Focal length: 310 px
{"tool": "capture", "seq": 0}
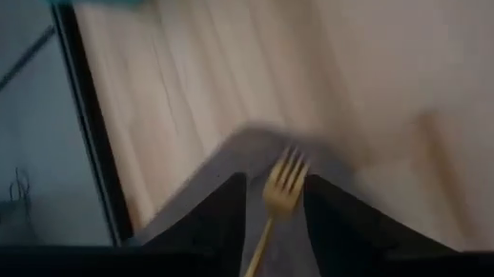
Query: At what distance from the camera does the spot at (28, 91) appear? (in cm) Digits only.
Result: 221.1
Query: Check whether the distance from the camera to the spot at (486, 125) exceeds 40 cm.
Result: No
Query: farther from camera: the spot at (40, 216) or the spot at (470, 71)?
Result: spot at (40, 216)
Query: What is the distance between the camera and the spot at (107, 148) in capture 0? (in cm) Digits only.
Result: 36.1
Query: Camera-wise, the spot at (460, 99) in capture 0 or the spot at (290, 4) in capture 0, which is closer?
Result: spot at (460, 99) in capture 0
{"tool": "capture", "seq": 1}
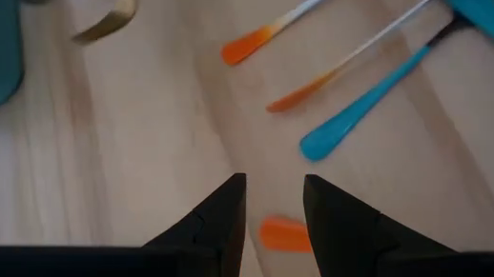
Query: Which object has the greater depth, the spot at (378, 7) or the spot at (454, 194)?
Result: spot at (378, 7)
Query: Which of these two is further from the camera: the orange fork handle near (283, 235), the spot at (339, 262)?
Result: orange fork handle near (283, 235)
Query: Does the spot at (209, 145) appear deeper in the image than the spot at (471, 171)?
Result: Yes
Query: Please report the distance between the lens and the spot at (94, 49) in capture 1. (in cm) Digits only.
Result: 29.8
